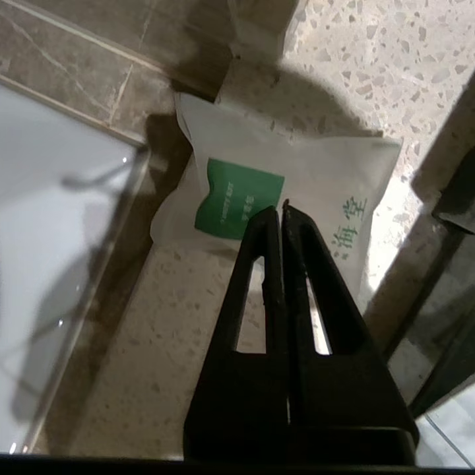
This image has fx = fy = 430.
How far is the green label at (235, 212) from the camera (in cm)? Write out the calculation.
True size ≈ 2.6 cm
Opposite edges: (229, 238), (247, 167)
Size in pixels = √((247 − 229)² + (238 − 167)²) = 73 px
Depth = focal length × true size / size in pixels = 430 × 2.6 / 73 = 15.3 cm
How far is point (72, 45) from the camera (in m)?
0.430
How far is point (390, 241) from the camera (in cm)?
18.4
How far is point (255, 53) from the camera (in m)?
0.173
